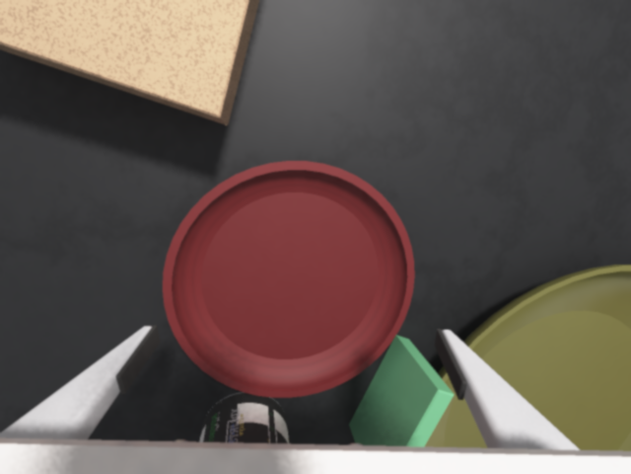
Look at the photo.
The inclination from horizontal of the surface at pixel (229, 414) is 90°.
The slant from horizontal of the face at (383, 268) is 26°.
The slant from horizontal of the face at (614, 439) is 0°.
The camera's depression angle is 72°.
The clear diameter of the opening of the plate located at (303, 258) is 13 centimetres.
